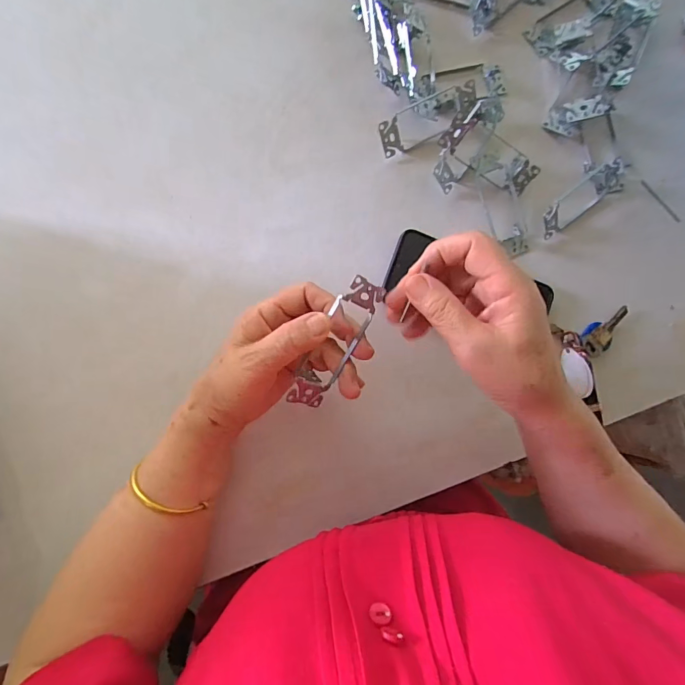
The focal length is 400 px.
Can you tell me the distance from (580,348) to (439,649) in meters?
0.316

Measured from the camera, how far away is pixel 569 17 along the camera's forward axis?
432 mm

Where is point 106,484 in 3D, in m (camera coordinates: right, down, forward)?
(-0.209, 0.126, 0.357)

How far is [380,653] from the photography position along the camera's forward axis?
0.690ft

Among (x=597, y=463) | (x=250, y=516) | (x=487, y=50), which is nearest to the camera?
(x=597, y=463)

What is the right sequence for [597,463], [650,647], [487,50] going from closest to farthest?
[650,647], [597,463], [487,50]

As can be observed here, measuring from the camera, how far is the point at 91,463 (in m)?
0.359

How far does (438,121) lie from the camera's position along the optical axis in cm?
41.4

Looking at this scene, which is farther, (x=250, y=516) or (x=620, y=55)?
(x=620, y=55)

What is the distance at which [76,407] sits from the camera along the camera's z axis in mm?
363

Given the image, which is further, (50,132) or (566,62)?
(566,62)

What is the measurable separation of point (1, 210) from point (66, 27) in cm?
18.6

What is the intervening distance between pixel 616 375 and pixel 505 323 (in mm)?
260

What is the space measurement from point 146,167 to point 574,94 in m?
0.443

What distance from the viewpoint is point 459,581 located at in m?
0.238

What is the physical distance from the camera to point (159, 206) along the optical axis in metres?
0.381

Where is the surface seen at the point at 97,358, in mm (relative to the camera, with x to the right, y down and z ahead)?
(-225, 15, 369)

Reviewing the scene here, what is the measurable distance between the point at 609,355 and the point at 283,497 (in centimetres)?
36.1

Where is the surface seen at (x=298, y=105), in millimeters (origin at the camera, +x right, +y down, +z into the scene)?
(-43, -235, 400)

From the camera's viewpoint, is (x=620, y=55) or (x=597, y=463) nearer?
(x=597, y=463)

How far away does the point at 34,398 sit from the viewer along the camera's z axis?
35.8cm

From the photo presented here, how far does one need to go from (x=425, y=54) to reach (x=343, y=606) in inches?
19.07

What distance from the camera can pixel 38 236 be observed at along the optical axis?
0.370 m
